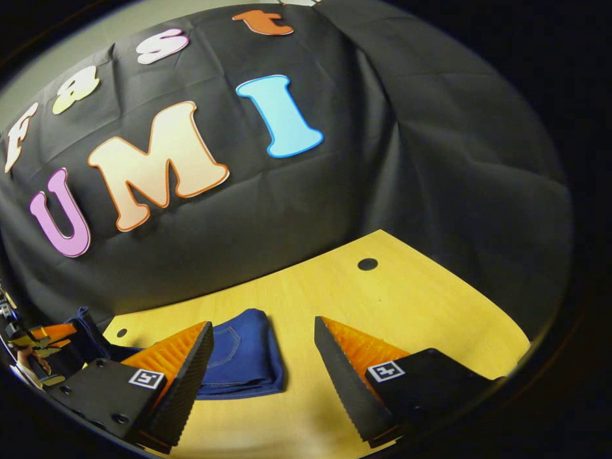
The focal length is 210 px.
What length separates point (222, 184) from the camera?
53.5 cm

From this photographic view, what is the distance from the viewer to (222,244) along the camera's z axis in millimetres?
588

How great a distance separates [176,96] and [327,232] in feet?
2.262

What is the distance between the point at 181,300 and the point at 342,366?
71.1cm

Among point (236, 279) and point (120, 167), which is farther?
point (236, 279)

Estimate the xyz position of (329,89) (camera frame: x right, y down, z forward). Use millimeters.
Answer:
(109, -521, 547)

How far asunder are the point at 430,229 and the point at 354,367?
3.079 feet

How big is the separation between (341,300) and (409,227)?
20.22 inches

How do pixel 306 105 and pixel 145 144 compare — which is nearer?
pixel 145 144

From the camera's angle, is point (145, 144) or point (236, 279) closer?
point (145, 144)

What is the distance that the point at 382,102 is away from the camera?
2.067 feet

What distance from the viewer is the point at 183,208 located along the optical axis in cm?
51.7

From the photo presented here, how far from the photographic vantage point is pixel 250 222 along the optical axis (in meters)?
0.593

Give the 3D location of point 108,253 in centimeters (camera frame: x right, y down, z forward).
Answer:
(-63.9, 8.8, 45.8)

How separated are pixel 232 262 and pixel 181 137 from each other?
45.8 cm

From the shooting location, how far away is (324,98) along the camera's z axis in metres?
0.551

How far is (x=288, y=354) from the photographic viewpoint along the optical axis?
36.3 cm

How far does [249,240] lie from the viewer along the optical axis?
2.003 ft

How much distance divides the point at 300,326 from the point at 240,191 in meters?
0.430

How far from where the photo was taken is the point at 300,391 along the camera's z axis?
266 millimetres

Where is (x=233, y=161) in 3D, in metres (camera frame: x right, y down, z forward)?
(-0.193, -0.216, 0.526)
